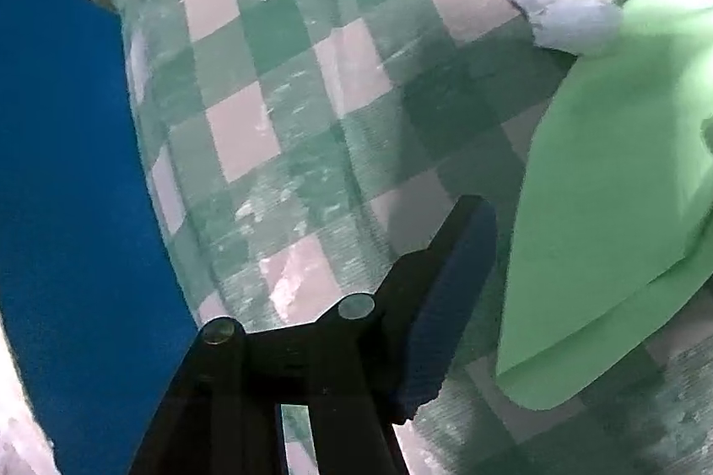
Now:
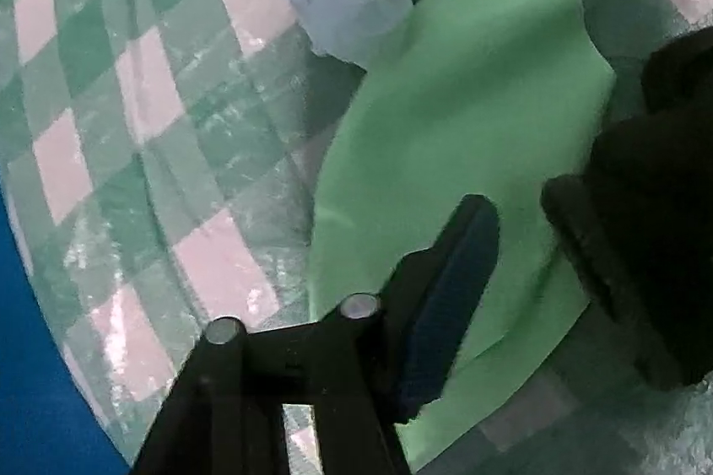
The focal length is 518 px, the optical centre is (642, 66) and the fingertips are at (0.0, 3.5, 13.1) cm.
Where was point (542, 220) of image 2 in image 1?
out of view
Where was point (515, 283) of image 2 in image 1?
[689, 221]
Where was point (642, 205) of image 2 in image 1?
out of view
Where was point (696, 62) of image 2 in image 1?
out of view
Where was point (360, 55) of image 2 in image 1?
[588, 45]
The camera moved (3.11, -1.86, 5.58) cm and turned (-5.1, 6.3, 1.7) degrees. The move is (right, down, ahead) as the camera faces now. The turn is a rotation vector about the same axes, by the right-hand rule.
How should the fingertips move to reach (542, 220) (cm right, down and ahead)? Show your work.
Same point in image 1: out of view, so can't triangulate
Depth by eye ≈ 13.0 cm
Right of the camera ≈ -2.6 cm
Down from the camera ≈ 4.1 cm
From the fingertips = (right, down, depth) − fingertips = (-2.6, 4.1, 13.0) − (0.0, 3.5, 13.1) = (-2.6, 0.6, -0.1) cm
Would the fingertips close on that exact spot? maybe
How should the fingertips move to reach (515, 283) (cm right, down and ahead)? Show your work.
Same point in image 1: (689, 221)
Lens distortion: too large to triangulate
Depth by eye ≈ 12.5 cm
Right of the camera ≈ -3.4 cm
Down from the camera ≈ 5.7 cm
From the fingertips = (right, down, depth) − fingertips = (-3.4, 5.7, 12.5) − (0.0, 3.5, 13.1) = (-3.4, 2.2, -0.6) cm
Would the fingertips close on that exact spot? no
